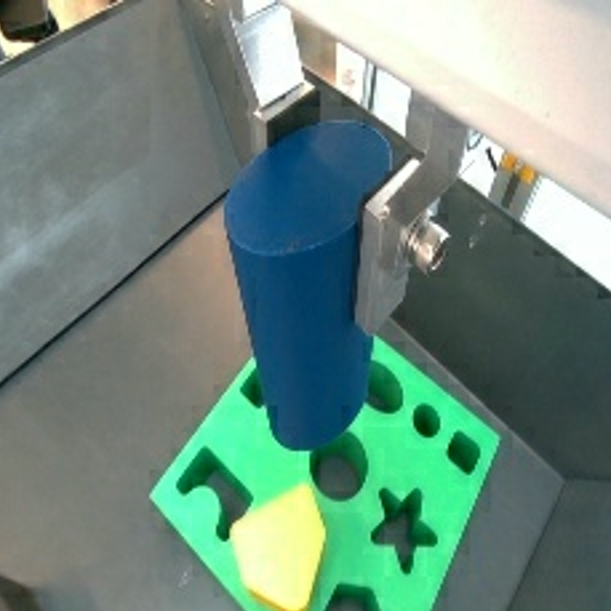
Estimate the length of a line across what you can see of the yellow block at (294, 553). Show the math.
True size ≈ 5.9 cm
Edges: (242, 571), (323, 544)
Apparent size = √((323 - 242)² + (571 - 544)²) = 85 px
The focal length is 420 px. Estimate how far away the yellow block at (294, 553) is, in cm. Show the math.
Depth = focal length × true size / apparent size = 420 × 5.9 / 85 = 29.2 cm
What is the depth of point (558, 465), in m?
0.43
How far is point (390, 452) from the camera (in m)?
0.38
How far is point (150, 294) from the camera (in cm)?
51.4
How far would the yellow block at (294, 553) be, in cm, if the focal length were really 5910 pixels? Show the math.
Depth = focal length × true size / apparent size = 5910 × 5.9 / 85 = 410.2 cm
